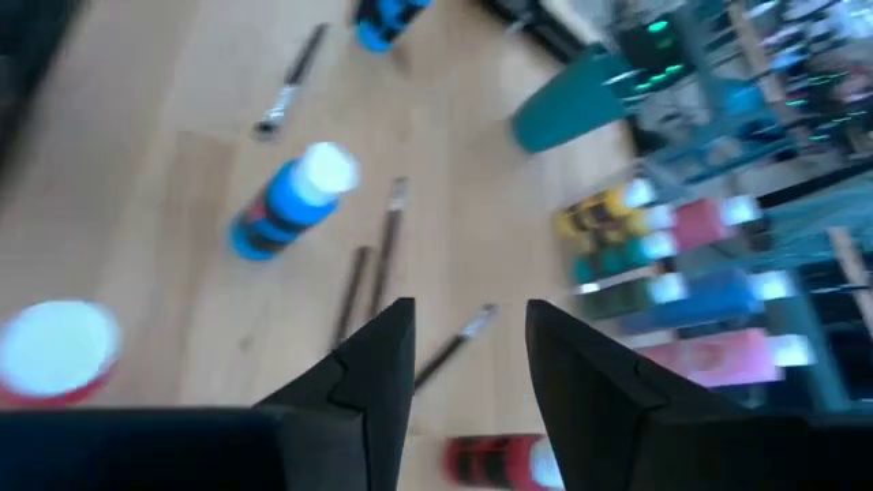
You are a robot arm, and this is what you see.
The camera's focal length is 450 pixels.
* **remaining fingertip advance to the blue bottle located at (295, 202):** 11.8cm
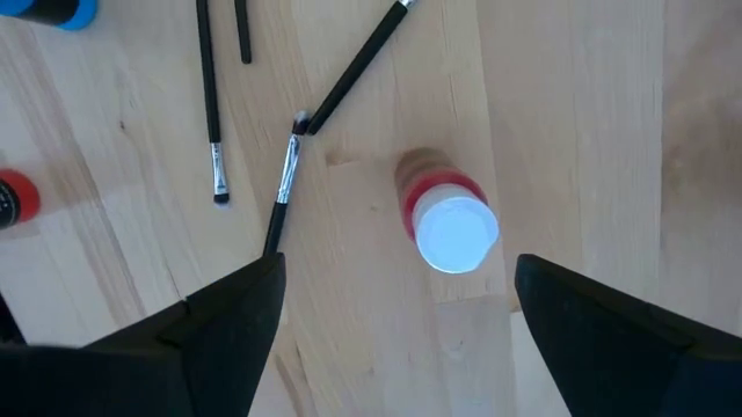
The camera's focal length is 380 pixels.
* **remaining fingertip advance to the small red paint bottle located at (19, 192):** 10.8cm
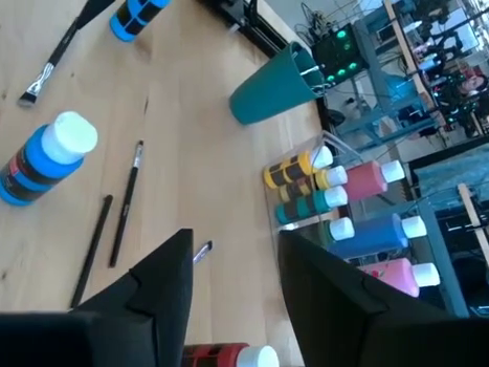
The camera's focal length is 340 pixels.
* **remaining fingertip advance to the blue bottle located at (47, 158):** 10.5cm
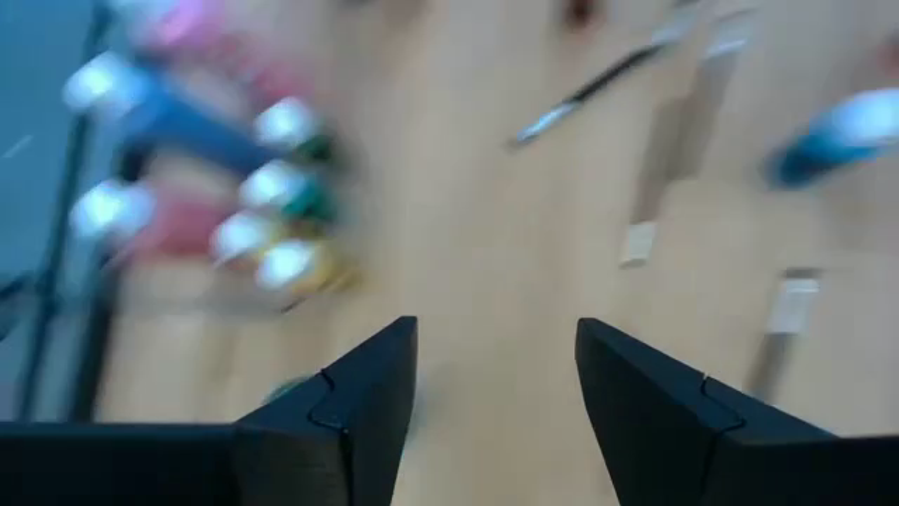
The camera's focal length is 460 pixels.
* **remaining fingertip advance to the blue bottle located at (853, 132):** 16.4cm
